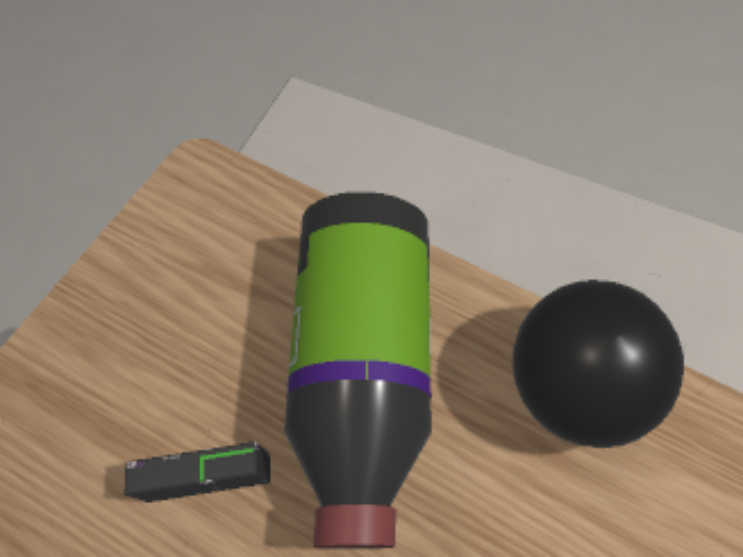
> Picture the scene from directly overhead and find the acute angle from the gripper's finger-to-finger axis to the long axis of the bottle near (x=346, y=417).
About 89 degrees.
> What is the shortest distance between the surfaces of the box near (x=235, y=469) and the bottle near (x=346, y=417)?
About 1.3 centimeters.
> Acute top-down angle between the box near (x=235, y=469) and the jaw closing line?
About 9 degrees.
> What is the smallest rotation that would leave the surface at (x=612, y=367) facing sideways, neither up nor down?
About 69 degrees.
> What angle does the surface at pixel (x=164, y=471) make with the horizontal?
About 0 degrees.
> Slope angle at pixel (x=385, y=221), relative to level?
About 23 degrees.
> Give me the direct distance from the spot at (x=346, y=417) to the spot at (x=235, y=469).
About 5.8 centimeters.
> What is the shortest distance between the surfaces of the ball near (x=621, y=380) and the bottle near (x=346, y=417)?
About 3.3 centimeters.
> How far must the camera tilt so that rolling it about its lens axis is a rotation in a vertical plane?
About 64 degrees.
